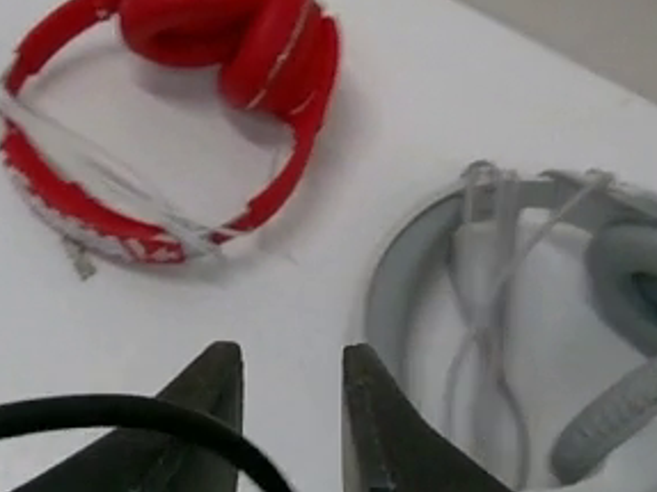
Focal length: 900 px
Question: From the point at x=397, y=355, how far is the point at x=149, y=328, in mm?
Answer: 129

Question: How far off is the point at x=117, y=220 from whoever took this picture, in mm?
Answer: 463

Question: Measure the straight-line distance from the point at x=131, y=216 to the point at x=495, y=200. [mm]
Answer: 196

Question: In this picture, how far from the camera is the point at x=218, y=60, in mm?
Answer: 540

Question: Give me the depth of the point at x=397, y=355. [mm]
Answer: 450

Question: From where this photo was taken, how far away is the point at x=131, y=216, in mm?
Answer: 477

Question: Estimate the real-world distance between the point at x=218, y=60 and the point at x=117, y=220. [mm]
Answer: 132

